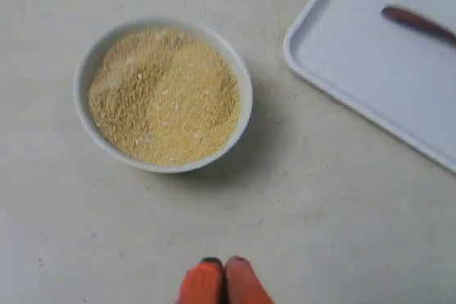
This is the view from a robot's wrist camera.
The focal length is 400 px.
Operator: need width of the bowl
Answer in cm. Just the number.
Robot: 12.6
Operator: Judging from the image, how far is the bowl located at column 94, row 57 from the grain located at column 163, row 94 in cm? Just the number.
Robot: 5.6
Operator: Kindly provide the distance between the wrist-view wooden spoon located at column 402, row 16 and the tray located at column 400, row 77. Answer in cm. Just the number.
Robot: 6.6
